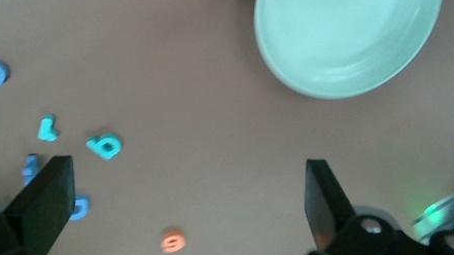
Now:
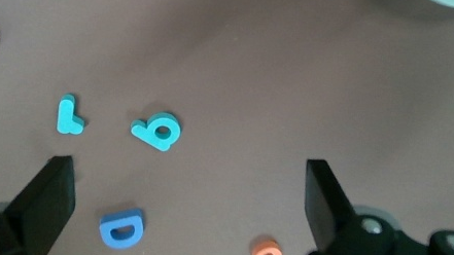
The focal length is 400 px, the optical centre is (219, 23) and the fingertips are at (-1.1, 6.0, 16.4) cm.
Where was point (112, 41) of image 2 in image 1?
[81, 84]
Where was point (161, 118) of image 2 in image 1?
[108, 137]
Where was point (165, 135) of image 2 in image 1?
[109, 149]
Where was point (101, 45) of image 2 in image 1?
[74, 86]
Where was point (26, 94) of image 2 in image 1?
[21, 111]
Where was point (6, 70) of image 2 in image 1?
[11, 95]
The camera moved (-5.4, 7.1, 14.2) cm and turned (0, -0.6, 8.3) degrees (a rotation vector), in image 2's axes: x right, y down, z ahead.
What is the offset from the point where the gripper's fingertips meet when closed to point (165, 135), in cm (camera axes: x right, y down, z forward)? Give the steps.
Match in image 1: (109, 149)
Lens distortion: small
Without the rotation = (109, 149) rotated by (0, 0.6, -8.3) degrees = (133, 163)
Parallax in x = 133 - 165 = -32 px
Pixels from centre = 133 - 219 = -86 px
Depth = (focal length × move right - pixels from centre × move ahead) / parallax = (400 × (-5.4) - (-86) × 14.2) / (-32) = (-2160 - (-1221.2)) / (-32) = -938.8 / (-32) = 29.3 cm
Right of the camera = (x - centre x) × depth / focal length = (165 - 219) × 29.3 / 400 = -4.0 cm
Down from the camera = (y - centre y) × depth / focal length = (135 - 23) × 29.3 / 400 = 8.2 cm
From the fingertips = (right, down, depth) - fingertips = (-4.0, 8.2, 29.3) - (-1.1, 6.0, 16.4) = (-2.9, 2.2, 12.9) cm
Would closing now pinch that exact spot? no
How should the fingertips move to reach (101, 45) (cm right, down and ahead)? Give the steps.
Match in image 1: (74, 86)
Lens distortion: small
Without the rotation = (74, 86) rotated by (0, 0.6, -8.3) degrees = (89, 106)
Parallax in y = 106 - 45 = 61 px
Pixels from centre = 106 - 23 = 83 px
Depth = (focal length × move down - pixels from centre × move ahead) / parallax = (400 × 7.1 - 83 × 14.2) / 61 = (2840 - 1178.6) / 61 = 1661.4 / 61 = 27.2 cm
Right of the camera = (x - centre x) × depth / focal length = (101 - 219) × 27.2 / 400 = -8.0 cm
Down from the camera = (y - centre y) × depth / focal length = (45 - 23) × 27.2 / 400 = 1.5 cm
From the fingertips = (right, down, depth) - fingertips = (-8.0, 1.5, 27.2) - (-1.1, 6.0, 16.4) = (-6.9, -4.5, 10.8) cm
Would closing now pinch that exact spot? no
